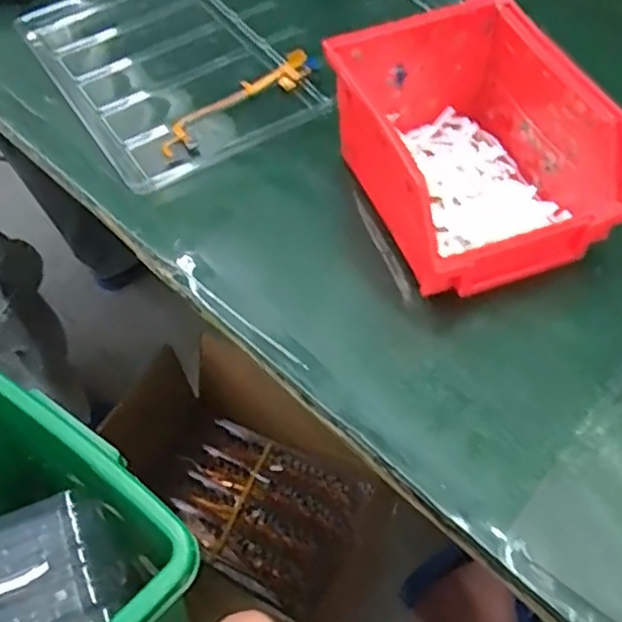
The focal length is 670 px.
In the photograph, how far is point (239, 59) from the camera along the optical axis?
1.616 ft

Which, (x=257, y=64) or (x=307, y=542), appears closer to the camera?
(x=257, y=64)

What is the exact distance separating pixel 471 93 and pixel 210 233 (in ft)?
0.60

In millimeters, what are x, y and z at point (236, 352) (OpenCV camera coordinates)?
(-106, 59, 942)

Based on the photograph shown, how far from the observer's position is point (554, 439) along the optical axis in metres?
0.30

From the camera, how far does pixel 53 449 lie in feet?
2.13

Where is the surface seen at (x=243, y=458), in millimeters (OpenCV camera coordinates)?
(-90, 195, 873)

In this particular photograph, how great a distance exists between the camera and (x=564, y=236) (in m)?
0.35

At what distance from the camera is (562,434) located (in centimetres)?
30.6

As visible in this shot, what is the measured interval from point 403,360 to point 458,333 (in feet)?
0.10

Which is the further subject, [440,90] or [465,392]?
[440,90]

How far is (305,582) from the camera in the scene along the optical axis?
0.79 m

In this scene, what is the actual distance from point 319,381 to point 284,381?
0.67 inches

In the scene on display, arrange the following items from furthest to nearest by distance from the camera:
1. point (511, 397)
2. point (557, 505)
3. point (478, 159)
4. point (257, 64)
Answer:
point (257, 64)
point (478, 159)
point (511, 397)
point (557, 505)

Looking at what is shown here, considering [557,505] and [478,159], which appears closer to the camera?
[557,505]

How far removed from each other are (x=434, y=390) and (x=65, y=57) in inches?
14.81

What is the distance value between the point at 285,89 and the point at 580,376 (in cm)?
27.2

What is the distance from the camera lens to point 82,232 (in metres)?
1.24

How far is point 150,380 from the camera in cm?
82.7

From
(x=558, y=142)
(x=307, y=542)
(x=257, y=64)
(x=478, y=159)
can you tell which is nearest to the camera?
(x=558, y=142)

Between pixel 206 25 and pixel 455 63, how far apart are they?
211mm

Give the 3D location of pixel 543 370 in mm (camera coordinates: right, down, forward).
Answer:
(111, 29, 330)

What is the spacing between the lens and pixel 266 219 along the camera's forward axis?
0.40 m
